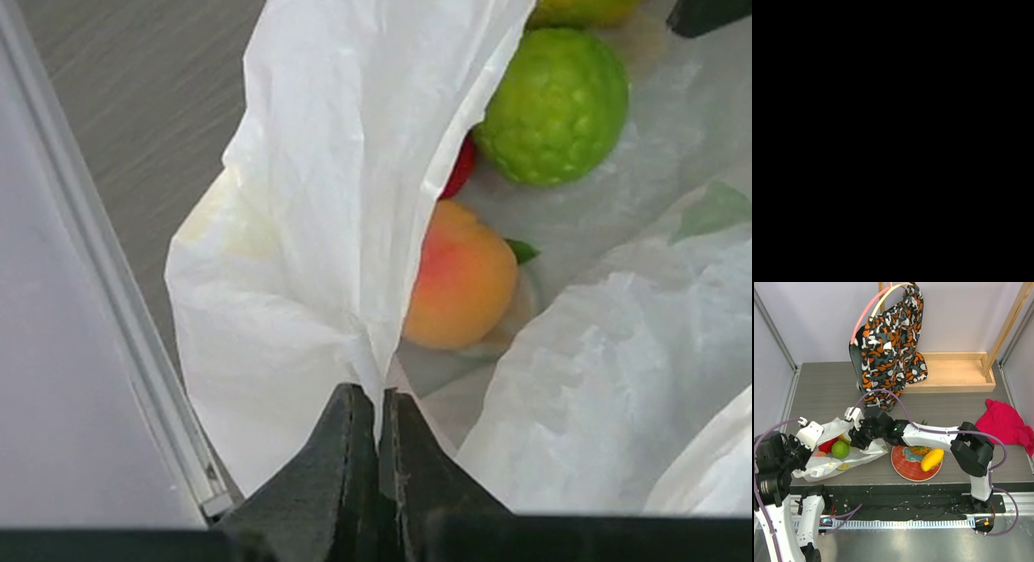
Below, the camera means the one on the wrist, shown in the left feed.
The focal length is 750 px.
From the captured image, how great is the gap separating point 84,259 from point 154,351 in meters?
0.105

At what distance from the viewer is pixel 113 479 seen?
495 millimetres

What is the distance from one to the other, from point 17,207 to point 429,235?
0.344 meters

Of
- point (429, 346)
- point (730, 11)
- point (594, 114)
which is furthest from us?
point (429, 346)

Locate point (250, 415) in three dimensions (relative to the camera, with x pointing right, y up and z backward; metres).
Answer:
(-0.030, -0.033, -0.182)

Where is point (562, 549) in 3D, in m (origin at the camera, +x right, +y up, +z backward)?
(0.008, -0.012, -0.033)

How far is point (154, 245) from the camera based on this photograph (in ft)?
1.610

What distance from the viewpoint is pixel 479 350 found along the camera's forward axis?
0.405m

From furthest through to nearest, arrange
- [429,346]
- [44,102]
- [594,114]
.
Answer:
[44,102], [429,346], [594,114]

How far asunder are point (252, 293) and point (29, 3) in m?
0.467

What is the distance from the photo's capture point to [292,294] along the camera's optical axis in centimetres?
18.1

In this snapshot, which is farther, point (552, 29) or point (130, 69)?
point (130, 69)

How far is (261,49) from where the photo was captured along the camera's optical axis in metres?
0.188

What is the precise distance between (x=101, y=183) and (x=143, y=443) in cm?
18.5

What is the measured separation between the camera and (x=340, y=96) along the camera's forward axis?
0.611 feet

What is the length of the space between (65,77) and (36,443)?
250 millimetres

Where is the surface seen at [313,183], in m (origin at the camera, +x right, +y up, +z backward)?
(-0.015, 0.024, -0.183)

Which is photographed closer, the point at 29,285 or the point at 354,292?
the point at 354,292

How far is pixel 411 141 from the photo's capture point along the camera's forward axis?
0.618 feet

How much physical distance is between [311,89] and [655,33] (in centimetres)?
25.4

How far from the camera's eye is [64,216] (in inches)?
22.49

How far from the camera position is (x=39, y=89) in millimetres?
544

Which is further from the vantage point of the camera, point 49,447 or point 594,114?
point 49,447
